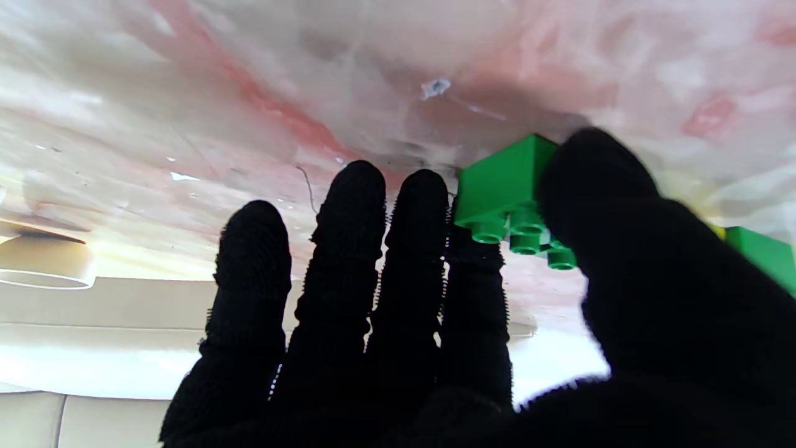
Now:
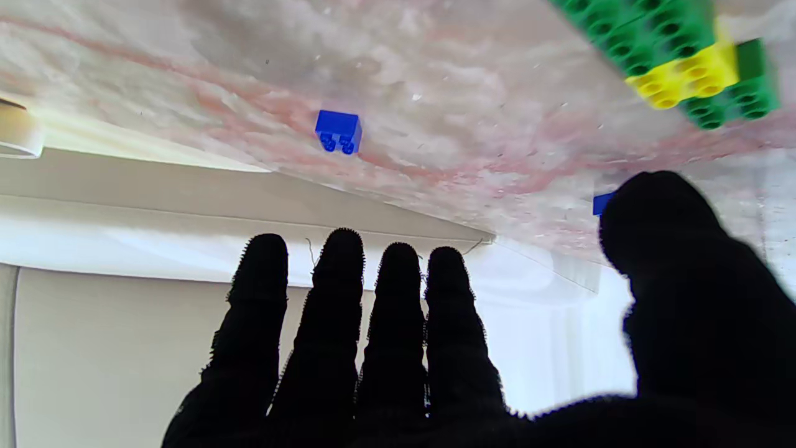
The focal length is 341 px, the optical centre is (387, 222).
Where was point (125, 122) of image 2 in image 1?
[162, 249]
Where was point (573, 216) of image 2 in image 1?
hidden
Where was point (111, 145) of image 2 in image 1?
[151, 270]
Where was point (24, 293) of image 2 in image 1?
[69, 420]
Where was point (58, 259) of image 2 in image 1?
[100, 384]
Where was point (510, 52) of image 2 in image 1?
hidden
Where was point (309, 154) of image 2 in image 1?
hidden
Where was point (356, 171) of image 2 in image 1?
hidden
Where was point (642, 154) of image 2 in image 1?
hidden
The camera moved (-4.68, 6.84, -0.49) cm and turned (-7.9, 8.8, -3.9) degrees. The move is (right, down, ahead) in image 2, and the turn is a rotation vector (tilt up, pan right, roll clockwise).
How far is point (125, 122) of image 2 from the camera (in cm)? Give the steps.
Match in image 1: (162, 249)
Lens distortion: small
With the camera's turn undone = (162, 249) rotated by (7.9, -8.8, 3.9) degrees = (77, 183)
Disparity in y = 183 − 122 = 61 px
Pixels from centre = 183 − 222 = -39 px
Depth = (focal length × move down − pixels from centre × move ahead) / disparity = (341 × 6.84 − (-39) × (-0.49)) / 61 = (2332.44 − 19.11) / 61 = 2313.33 / 61 = 37.9 cm
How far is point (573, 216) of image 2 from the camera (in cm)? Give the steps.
Match in image 1: hidden, so can't triangulate
Depth ≈ 40.3 cm
